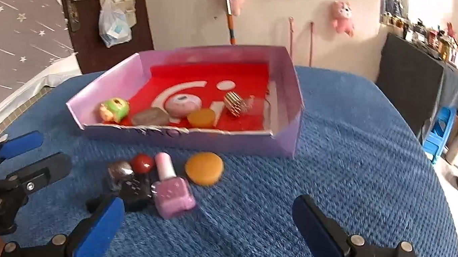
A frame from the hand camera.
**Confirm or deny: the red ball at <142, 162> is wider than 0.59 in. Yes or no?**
yes

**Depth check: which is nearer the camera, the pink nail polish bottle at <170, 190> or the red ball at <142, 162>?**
the pink nail polish bottle

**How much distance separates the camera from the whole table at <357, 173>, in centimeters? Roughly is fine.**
18 cm

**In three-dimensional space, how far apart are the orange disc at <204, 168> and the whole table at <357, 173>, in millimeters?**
173 mm

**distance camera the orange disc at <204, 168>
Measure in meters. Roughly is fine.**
0.20 m

